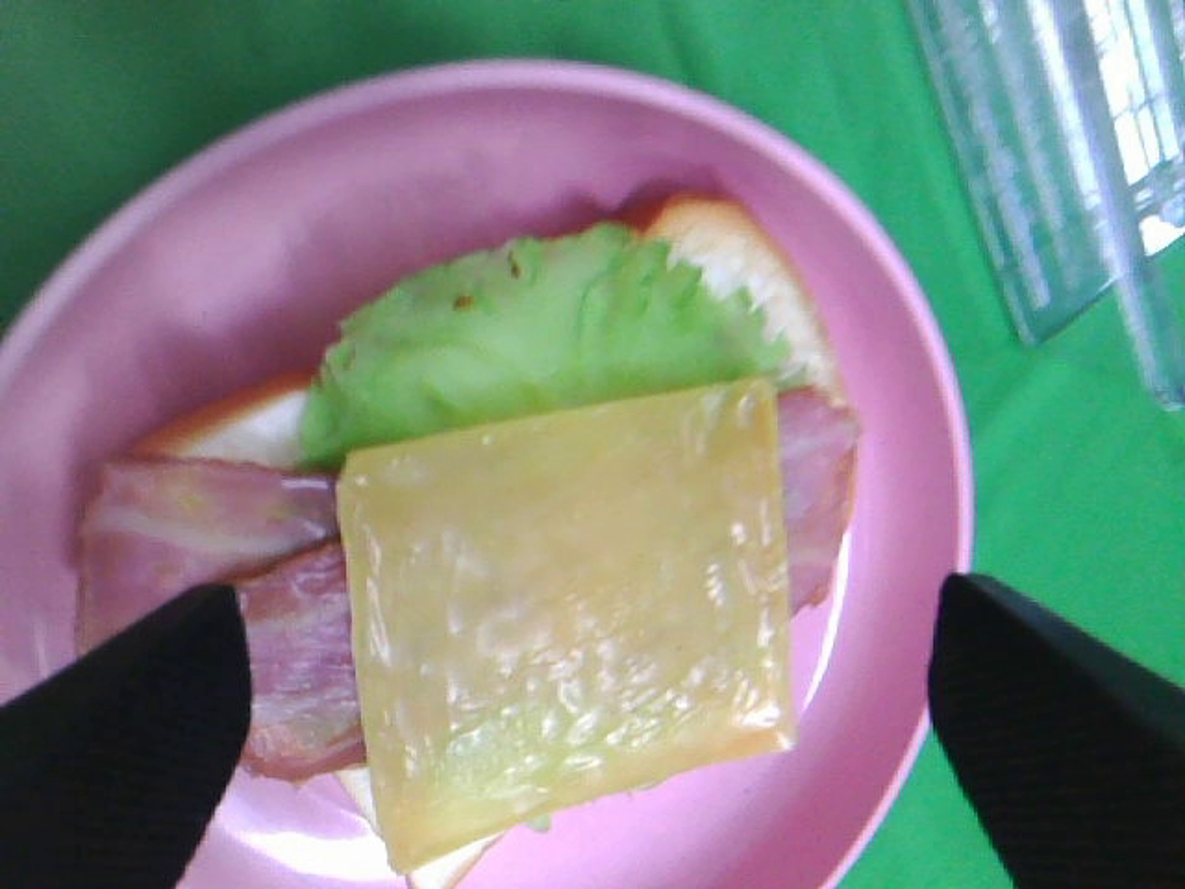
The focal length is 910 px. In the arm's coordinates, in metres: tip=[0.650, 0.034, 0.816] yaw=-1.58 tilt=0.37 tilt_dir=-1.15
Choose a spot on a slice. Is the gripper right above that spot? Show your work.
Slice: at (569, 593)
Going straight down, the gripper lands at: (490, 520)
Offset right in the picture ~ 0.015 m
Offset up in the picture ~ -0.016 m
Picture right, in the arm's axes = (cos(yaw), sin(yaw)) = (cos(-1.58), sin(-1.58)) = (-0.009, -1.000)
Picture up, in the arm's axes = (-sin(yaw), cos(yaw)) = (1.000, -0.009)
Move = offset right * picture right + offset up * picture up = 0.015 * (-0.009, -1.000) + (-0.016) * (1.000, -0.009) = (-0.016, -0.015) m
New position = tip + move = (0.650, 0.034) + (-0.016, -0.015) = (0.634, 0.019) m
Distance to move = sqrt((-0.016)**2 + (-0.015)**2) = 0.022 m
Lined up (within 0.02 m)? 0.022 >= 0.02, so no
